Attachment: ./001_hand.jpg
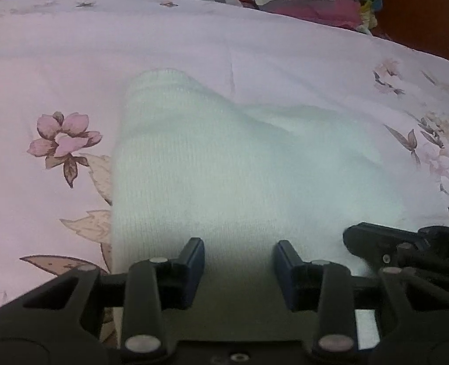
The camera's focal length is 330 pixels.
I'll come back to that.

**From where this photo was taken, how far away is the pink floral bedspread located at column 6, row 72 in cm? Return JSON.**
{"value_cm": 22.3}

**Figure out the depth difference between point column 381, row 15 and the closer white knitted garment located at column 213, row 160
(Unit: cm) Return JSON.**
{"value_cm": 103.2}

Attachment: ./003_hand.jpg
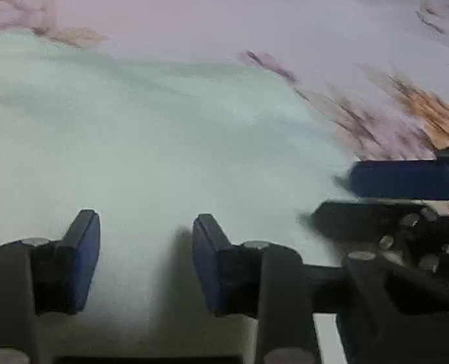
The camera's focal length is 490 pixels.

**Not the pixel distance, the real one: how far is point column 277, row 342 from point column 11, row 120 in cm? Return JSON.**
{"value_cm": 15.5}

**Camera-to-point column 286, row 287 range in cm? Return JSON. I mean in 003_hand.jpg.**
{"value_cm": 9.3}

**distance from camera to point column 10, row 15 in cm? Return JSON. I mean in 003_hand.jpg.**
{"value_cm": 26.0}

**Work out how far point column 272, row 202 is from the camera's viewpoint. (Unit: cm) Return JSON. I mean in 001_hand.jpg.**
{"value_cm": 16.5}

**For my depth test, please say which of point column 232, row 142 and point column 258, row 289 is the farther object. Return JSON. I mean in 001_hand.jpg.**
{"value": "point column 232, row 142"}

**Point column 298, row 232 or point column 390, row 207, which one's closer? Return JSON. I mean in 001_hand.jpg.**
{"value": "point column 298, row 232"}

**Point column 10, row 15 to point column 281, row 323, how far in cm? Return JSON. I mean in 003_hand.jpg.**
{"value_cm": 25.8}

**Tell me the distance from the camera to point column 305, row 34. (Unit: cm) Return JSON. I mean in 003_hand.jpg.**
{"value_cm": 40.4}

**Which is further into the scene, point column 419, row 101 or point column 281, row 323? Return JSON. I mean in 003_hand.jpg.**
{"value": "point column 419, row 101"}

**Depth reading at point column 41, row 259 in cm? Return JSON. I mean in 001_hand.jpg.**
{"value_cm": 15.2}

